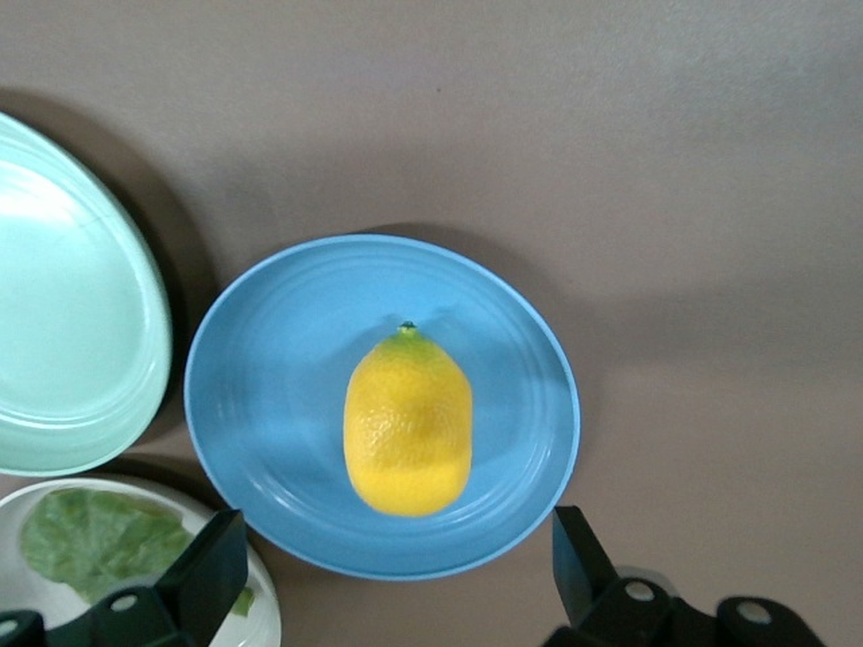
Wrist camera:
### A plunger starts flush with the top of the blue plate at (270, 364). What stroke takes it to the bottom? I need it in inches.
0.6

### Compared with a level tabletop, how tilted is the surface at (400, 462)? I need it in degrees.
10

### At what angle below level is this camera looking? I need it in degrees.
68

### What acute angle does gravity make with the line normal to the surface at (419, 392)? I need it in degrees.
37

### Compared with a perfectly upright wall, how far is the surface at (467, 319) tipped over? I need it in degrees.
77

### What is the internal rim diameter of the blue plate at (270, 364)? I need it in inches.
7.6

